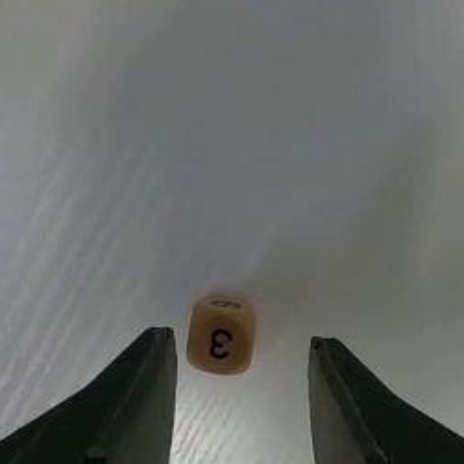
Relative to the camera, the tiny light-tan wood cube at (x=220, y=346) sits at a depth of 17.1 centimeters.
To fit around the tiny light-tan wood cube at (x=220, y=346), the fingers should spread 1.5 centimeters.
